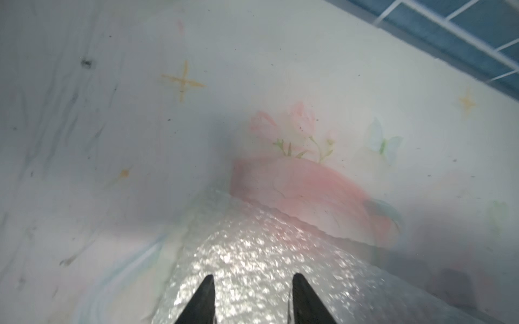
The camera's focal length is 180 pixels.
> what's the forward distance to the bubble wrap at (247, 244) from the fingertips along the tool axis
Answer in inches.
1.5
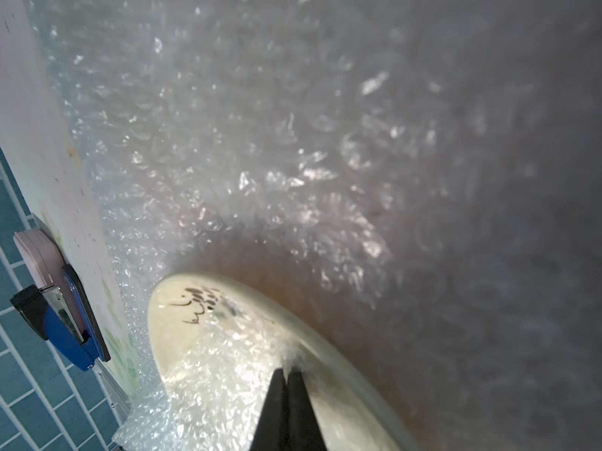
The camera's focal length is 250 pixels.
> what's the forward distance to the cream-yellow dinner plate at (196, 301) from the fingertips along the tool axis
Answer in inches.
0.9
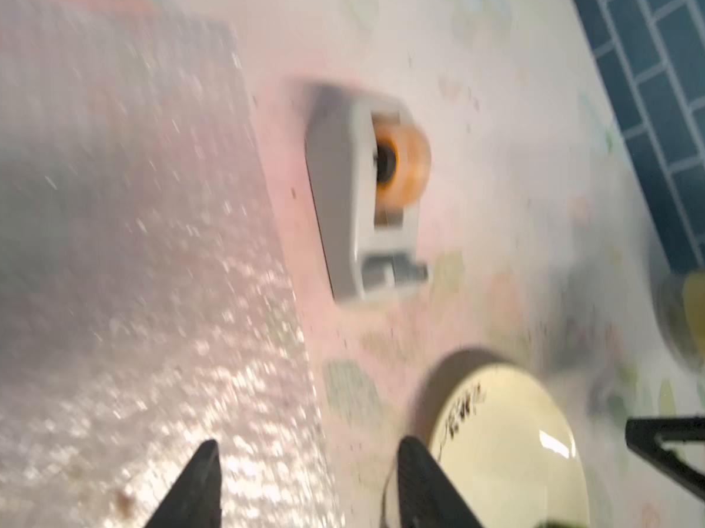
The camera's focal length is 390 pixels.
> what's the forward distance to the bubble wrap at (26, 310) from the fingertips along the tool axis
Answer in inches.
2.8
